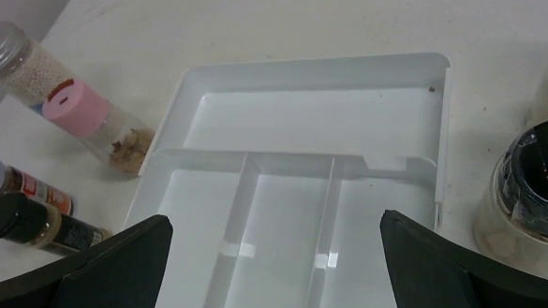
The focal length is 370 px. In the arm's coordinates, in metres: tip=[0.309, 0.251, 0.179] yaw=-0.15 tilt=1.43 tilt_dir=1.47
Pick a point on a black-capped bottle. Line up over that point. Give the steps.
Black-capped bottle: pixel (546, 199)
Going straight down, the gripper lands at: (351, 300)
Error right in the picture ≈ 0.112 m
Error up in the picture ≈ 0.013 m
Picture right, in the arm's axes = (cos(yaw), sin(yaw)) = (cos(-0.15), sin(-0.15)) = (0.989, -0.149)
Picture up, in the arm's axes = (-sin(yaw), cos(yaw)) = (0.149, 0.989)
Move = error right × picture right + error up × picture up = 0.112 × (0.989, -0.149) + 0.013 × (0.149, 0.989) = (0.113, -0.004) m
Goal = tip + move = (0.309, 0.251) + (0.113, -0.004) = (0.422, 0.247) m
Distance to move = √(0.113² + (-0.004)²) = 0.113 m
Lined up before the move (within 0.02 m)? 0.113 ≥ 0.02, so no
